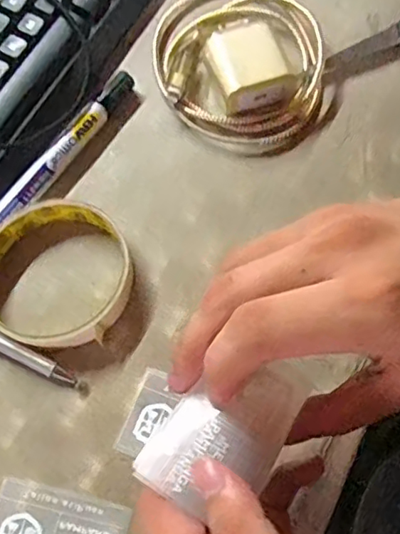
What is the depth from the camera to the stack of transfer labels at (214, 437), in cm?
21.0
